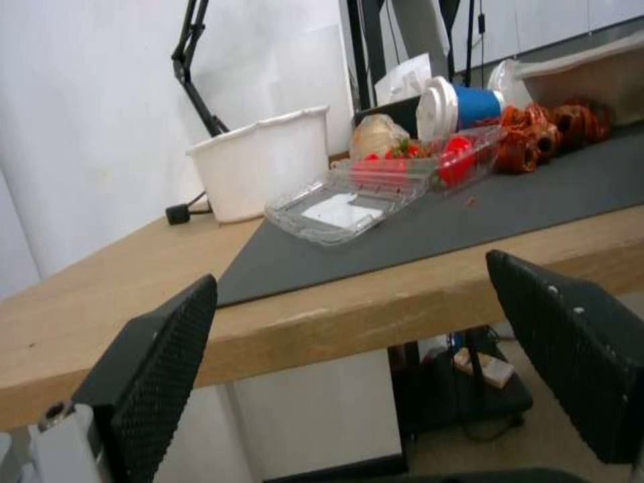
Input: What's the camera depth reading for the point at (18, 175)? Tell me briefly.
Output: Approximately 83.3 cm.
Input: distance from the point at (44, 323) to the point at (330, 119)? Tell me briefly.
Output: Straight line: 60.4 cm.
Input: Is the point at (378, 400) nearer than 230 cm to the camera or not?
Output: Yes
